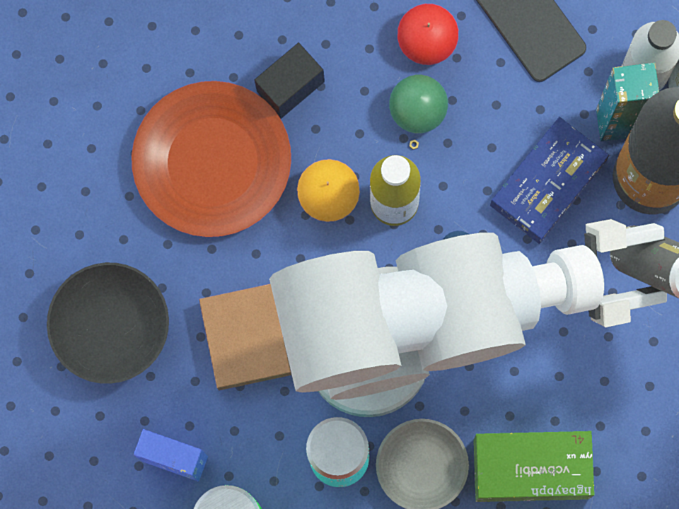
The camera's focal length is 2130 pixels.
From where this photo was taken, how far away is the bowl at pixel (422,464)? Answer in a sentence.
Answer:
The depth of the bowl at pixel (422,464) is 7.8 feet.
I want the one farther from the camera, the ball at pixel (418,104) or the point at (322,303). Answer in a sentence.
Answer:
For the ball at pixel (418,104) versus the point at (322,303), the deeper object is the ball at pixel (418,104).
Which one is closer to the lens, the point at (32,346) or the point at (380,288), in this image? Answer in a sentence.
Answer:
Between the point at (32,346) and the point at (380,288), the lens is nearest to the point at (380,288).
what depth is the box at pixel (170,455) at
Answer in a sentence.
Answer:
From the viewpoint of this photo, the box at pixel (170,455) is 7.5 feet away.
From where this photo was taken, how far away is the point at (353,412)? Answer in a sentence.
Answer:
From the lens, the point at (353,412) is about 7.7 feet away.
